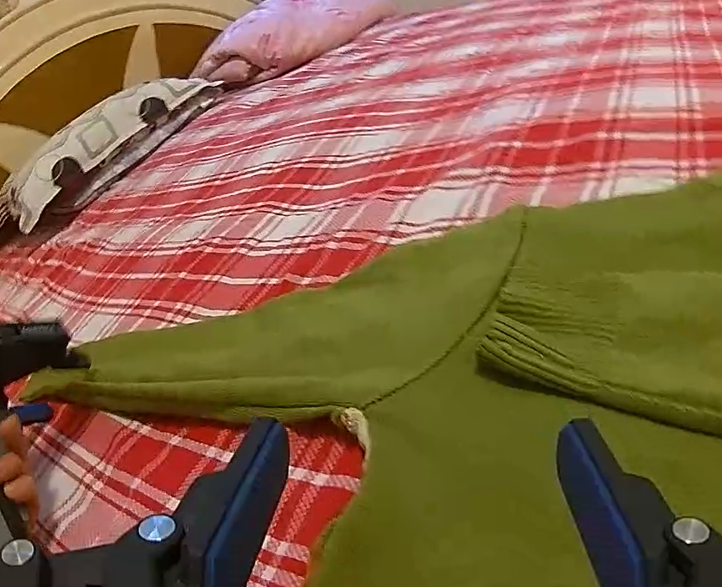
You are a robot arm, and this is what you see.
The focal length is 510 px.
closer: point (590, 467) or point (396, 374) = point (590, 467)
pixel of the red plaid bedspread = (581, 92)
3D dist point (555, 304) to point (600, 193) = 5.6 inches
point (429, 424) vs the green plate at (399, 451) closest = can't see any green plate
